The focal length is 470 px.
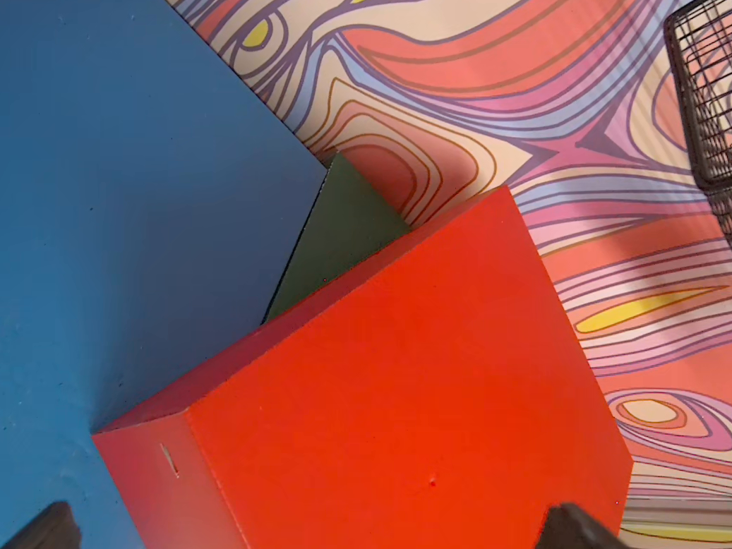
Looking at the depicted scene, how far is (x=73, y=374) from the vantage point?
23.6 cm

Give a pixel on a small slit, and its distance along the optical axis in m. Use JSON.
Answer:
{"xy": [169, 459], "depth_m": 0.183}

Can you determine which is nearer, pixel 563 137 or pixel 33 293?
pixel 33 293

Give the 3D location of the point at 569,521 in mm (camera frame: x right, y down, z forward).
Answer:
(36, 42, 93)

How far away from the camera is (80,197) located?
0.26 meters

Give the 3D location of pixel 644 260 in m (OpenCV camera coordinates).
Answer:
(0.274, -0.014, 0.516)

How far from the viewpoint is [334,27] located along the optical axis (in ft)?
1.29

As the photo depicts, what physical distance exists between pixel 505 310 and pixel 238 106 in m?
0.26

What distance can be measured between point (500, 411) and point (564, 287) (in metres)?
0.29

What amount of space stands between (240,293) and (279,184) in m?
0.10

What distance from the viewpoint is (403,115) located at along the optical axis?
444 millimetres

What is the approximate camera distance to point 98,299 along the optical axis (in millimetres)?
256

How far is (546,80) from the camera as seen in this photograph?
15.73 inches

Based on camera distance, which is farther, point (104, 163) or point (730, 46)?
point (730, 46)

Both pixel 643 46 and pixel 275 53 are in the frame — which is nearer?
pixel 643 46

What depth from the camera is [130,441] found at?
20.2 cm

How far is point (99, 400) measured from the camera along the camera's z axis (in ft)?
0.79

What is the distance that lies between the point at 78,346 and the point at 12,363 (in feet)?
0.10
